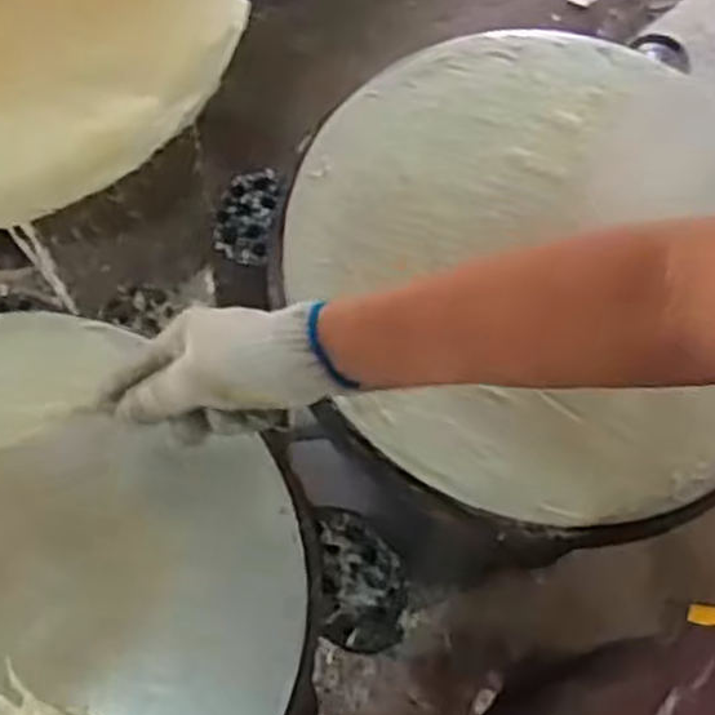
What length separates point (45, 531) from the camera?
1.974 feet

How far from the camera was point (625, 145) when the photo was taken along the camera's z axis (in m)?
0.739

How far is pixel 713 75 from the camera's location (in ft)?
3.840

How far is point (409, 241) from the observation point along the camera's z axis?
27.12 inches

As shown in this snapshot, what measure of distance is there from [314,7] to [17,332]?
49.55 inches

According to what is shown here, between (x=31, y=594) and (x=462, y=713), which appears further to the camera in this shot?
(x=462, y=713)

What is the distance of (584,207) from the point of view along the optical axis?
70.0 centimetres

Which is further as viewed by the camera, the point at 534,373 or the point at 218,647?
the point at 218,647

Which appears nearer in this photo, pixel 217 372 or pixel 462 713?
pixel 217 372

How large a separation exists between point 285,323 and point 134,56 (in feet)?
0.927

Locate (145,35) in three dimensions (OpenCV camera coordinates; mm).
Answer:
(-158, -238, 701)

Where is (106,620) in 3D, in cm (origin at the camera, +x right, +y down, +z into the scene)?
(-16.4, 17.2, 59.1)

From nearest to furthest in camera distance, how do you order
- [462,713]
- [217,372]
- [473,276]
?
[473,276] < [217,372] < [462,713]

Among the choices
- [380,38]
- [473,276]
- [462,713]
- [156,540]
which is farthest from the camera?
[380,38]

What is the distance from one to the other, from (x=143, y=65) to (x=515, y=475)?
39.9cm

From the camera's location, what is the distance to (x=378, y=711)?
1.347 m

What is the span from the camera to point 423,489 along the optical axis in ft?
2.121

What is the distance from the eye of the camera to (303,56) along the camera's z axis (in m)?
1.793

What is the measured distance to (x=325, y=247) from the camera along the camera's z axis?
2.274 ft

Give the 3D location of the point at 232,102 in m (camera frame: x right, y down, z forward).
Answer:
(-0.243, -0.490, 1.831)

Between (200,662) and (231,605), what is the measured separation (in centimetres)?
4.2

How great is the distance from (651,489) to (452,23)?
1360 millimetres

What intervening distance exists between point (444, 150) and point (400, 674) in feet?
3.095
